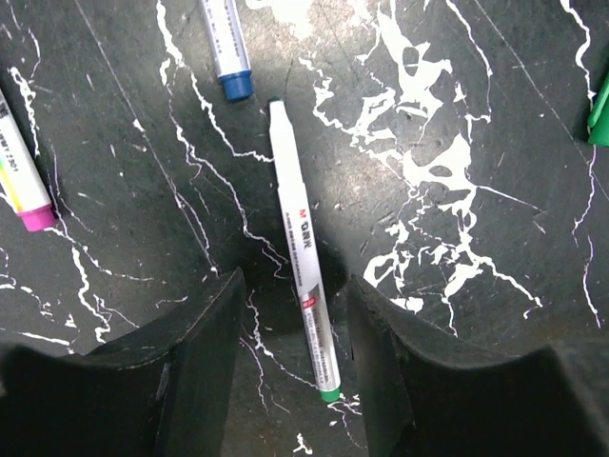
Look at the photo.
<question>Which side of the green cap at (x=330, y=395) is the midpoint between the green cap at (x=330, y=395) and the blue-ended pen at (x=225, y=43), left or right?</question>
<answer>left</answer>
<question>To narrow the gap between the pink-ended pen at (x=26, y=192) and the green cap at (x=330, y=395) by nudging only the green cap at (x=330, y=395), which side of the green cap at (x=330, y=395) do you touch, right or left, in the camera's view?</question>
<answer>right</answer>
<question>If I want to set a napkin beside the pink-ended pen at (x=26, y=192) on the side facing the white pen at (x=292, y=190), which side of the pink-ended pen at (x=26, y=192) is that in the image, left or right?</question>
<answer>right</answer>
